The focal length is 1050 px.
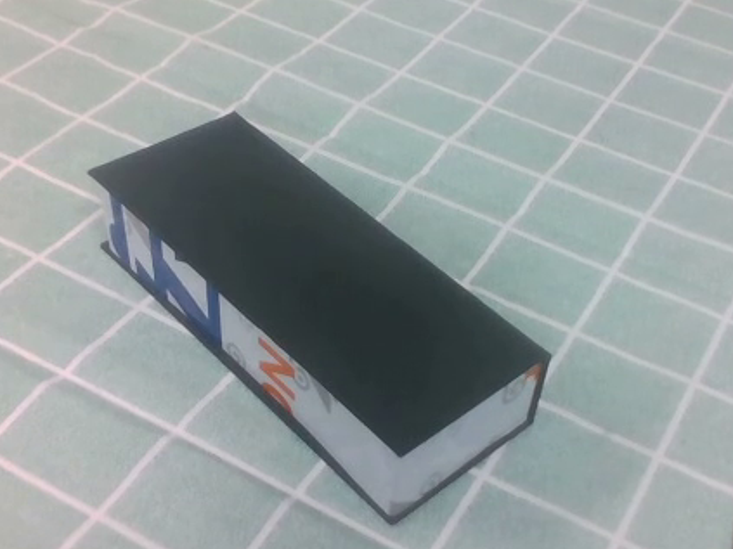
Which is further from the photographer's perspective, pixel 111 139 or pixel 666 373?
pixel 111 139

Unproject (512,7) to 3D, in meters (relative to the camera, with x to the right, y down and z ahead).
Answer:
(0.078, -0.143, 0.573)

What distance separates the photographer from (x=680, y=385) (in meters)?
0.377

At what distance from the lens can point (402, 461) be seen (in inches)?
12.06

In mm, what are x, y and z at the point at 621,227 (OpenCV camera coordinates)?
(108, -20, 441)

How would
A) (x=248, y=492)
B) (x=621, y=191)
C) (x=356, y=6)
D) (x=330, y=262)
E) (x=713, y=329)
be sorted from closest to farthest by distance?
(x=248, y=492) < (x=330, y=262) < (x=713, y=329) < (x=621, y=191) < (x=356, y=6)

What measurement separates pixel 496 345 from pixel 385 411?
1.84 inches

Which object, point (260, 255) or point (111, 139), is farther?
point (111, 139)

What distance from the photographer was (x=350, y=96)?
1.649 ft

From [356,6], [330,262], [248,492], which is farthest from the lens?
[356,6]

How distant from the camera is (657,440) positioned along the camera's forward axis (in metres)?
0.358

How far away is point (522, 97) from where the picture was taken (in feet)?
1.673

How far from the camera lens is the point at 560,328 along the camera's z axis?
1.301 ft

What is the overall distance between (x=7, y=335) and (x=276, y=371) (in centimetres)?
10.3

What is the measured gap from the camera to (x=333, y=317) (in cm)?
34.4

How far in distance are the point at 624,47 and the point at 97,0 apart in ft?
0.883

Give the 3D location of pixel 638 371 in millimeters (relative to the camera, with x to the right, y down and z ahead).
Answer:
(100, 36, 382)

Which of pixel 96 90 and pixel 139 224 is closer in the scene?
pixel 139 224

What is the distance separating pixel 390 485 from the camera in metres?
0.316

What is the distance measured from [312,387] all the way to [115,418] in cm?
7.2

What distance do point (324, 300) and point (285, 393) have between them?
0.034m

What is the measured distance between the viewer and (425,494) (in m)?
0.332

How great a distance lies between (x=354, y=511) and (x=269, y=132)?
205 millimetres
